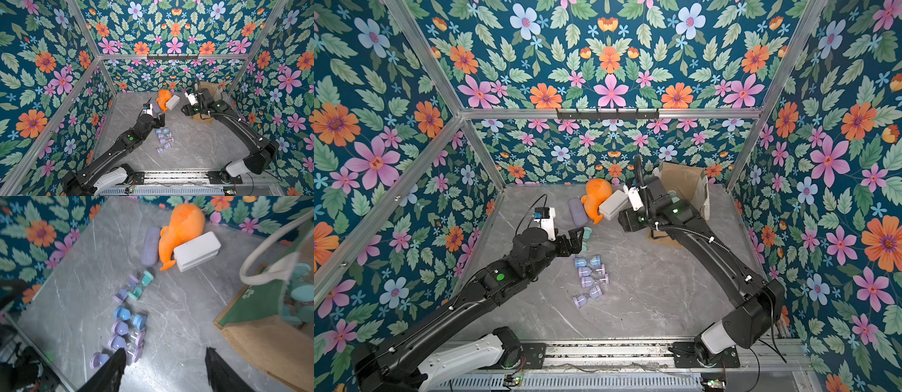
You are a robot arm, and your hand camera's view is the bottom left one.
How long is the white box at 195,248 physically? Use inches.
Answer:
5.8 inches
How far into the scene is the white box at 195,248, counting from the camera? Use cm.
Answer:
35.5 centimeters
